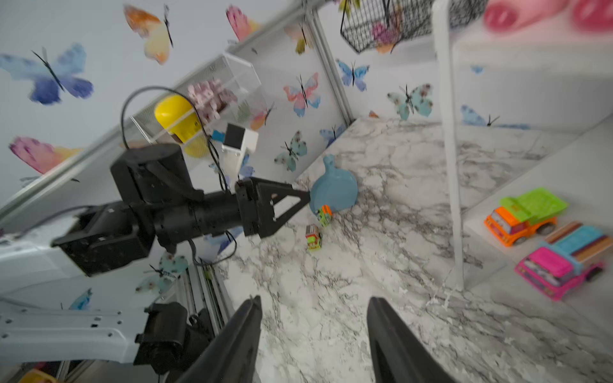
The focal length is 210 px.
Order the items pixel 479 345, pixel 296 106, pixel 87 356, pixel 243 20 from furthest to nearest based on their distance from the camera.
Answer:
pixel 296 106 → pixel 243 20 → pixel 87 356 → pixel 479 345

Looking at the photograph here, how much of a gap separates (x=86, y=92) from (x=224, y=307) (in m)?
0.56

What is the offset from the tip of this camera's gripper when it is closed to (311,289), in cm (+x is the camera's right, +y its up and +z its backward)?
(0.6, -14.3, -35.2)

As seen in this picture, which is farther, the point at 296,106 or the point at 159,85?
the point at 296,106

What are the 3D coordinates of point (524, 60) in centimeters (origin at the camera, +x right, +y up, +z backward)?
(10.5, 5.9, -10.4)

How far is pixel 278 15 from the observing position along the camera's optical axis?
2.054 feet

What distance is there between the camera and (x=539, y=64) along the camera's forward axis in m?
0.10

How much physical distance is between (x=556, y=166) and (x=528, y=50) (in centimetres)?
20.8

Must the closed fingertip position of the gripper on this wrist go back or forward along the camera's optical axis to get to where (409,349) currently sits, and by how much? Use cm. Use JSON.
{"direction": "back", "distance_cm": 2.9}

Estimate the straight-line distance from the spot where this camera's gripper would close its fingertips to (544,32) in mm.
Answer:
158

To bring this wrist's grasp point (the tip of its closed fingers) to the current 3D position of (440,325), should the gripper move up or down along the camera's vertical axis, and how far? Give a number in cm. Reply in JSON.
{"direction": "down", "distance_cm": 13.4}

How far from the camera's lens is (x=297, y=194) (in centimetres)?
28.3

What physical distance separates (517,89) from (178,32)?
77.3 centimetres

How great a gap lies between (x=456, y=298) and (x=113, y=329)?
1.741 ft

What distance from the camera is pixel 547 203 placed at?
184mm

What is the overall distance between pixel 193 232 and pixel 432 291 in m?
0.37

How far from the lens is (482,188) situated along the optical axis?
1.381ft

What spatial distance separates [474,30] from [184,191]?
28.1 cm

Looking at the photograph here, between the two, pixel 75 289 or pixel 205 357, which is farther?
pixel 75 289

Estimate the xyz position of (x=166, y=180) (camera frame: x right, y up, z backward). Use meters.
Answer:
(-0.151, 0.009, -0.229)

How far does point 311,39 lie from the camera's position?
2.336 ft

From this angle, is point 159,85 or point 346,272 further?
point 159,85

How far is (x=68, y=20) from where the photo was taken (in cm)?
44.1

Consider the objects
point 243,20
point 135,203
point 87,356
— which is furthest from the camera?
point 243,20

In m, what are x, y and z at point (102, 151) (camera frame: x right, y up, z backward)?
(-0.460, 0.080, -0.476)

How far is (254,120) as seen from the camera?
69.4 cm

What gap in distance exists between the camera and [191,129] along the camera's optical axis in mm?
447
